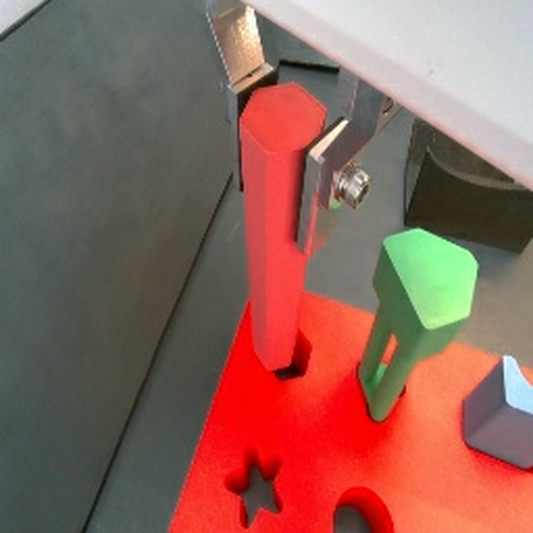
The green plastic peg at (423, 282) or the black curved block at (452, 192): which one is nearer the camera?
green plastic peg
